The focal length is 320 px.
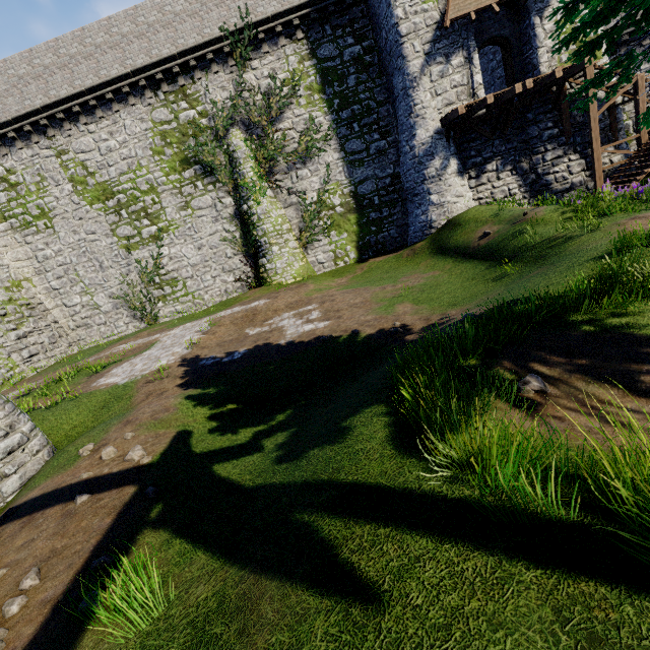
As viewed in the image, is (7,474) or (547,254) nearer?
(7,474)

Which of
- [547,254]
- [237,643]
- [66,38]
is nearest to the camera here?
[237,643]

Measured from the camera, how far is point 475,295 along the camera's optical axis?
975cm

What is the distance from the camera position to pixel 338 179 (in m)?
20.0

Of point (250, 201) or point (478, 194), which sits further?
point (250, 201)

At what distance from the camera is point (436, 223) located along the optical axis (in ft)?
58.1

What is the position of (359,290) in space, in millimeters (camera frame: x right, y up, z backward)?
(1596, 1596, -15250)

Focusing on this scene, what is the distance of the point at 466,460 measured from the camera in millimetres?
2826

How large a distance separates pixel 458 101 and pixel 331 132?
6900 mm

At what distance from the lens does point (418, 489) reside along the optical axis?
8.98 feet

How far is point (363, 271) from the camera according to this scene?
63.6ft

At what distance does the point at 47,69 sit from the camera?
1731 cm

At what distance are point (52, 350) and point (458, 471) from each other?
962 inches

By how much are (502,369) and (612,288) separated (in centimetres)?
247

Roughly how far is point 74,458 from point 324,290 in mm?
12321

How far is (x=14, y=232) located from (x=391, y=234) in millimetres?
23361

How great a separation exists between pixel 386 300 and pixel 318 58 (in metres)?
15.3

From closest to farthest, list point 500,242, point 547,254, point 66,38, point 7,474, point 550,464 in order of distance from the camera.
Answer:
1. point 550,464
2. point 7,474
3. point 547,254
4. point 500,242
5. point 66,38

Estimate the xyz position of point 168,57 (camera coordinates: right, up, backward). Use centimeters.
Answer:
(-841, 1435, -1742)

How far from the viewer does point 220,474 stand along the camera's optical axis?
504 cm

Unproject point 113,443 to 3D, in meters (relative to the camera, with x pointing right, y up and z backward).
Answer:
(-4.38, -2.45, -6.73)

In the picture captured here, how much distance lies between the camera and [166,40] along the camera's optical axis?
17234 mm

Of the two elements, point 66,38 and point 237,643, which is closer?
point 237,643
